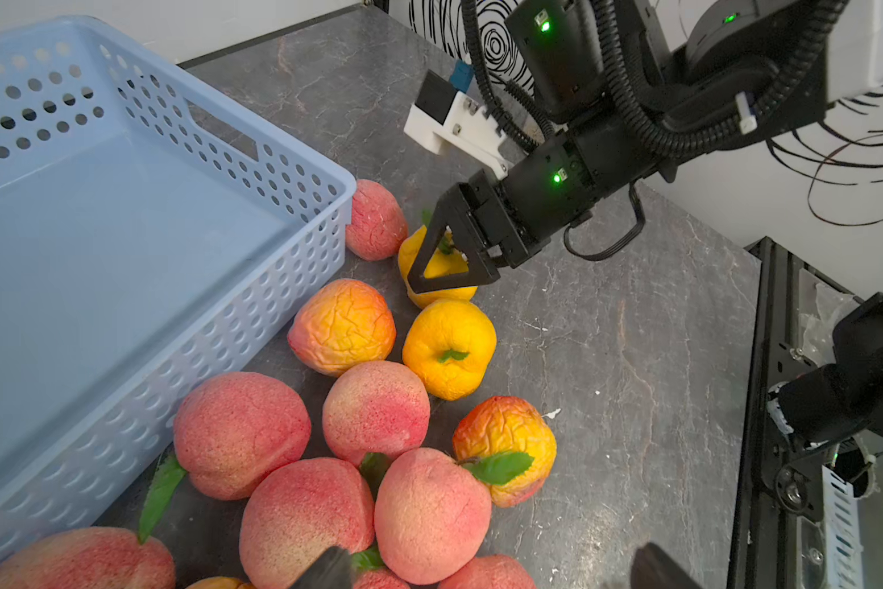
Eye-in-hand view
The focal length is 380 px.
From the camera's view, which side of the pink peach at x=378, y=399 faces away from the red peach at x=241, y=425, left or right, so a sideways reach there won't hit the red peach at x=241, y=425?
right
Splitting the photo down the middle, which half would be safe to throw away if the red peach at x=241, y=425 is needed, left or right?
right
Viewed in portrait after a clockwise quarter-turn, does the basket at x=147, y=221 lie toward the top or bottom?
top
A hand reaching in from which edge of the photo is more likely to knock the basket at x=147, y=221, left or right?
left
